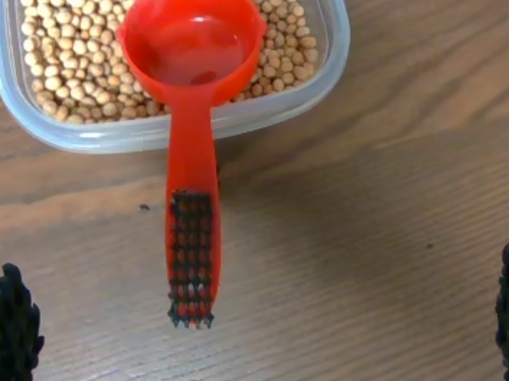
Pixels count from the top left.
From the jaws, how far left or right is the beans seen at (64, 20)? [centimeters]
Just about 9.2 centimeters to the left.
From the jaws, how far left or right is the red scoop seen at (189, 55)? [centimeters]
Just about 3.3 centimeters to the left.
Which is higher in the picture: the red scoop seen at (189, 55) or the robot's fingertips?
The red scoop seen at (189, 55) is higher in the picture.
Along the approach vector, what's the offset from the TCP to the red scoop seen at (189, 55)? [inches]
Around 6.4 inches forward.
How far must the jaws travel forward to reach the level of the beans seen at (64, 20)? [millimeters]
155 millimeters from the fingertips.
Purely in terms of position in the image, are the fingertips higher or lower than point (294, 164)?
In the image, the fingertips appear lower than point (294, 164).
